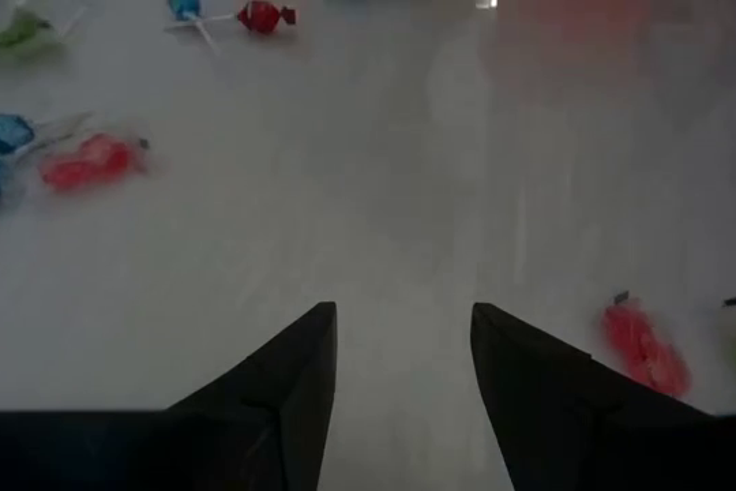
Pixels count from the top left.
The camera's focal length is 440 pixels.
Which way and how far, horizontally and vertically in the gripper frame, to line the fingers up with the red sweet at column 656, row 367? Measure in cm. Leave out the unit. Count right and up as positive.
11.6, -5.9
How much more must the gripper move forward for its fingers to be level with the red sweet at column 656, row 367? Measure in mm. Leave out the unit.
67
